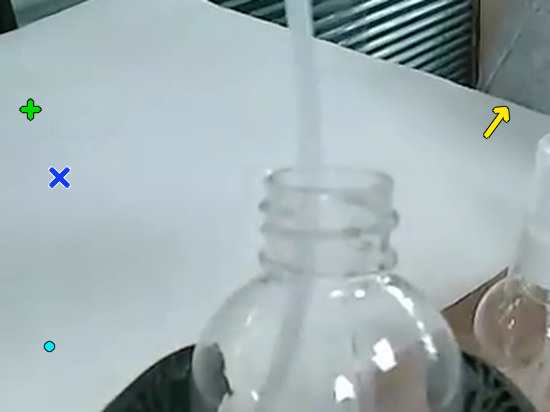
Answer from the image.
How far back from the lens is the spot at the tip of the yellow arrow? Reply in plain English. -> I'd estimate 0.549 metres.
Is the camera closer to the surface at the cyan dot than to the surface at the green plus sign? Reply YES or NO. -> YES
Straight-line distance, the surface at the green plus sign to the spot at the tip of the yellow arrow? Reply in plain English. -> It's about 0.373 metres.
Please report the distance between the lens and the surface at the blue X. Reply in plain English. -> Looks like 0.488 metres.
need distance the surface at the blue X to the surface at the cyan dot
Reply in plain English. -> I'd say 0.164 metres.
